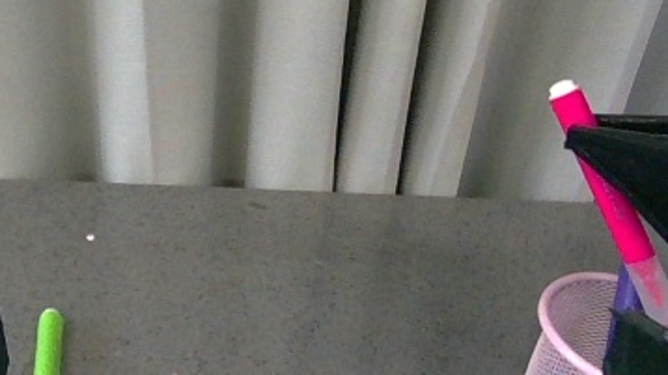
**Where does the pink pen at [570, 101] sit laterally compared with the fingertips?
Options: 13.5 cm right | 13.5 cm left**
13.5 cm right

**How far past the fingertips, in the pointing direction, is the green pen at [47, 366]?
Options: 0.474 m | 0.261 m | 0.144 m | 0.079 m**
0.261 m

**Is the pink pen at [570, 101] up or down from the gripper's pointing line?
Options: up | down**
down

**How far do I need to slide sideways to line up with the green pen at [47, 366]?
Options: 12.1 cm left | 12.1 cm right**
12.1 cm left

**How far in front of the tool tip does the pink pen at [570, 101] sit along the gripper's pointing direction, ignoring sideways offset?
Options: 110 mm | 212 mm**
212 mm

